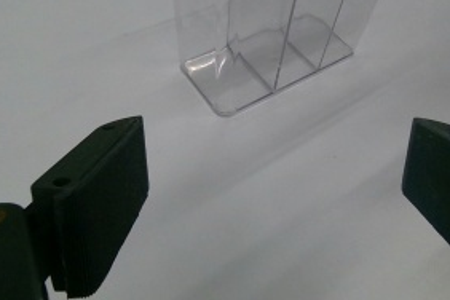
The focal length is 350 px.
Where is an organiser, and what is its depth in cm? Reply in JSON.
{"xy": [275, 15], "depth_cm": 17.9}
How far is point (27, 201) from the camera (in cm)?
18.2
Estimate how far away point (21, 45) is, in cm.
24.6
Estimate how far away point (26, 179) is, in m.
0.189
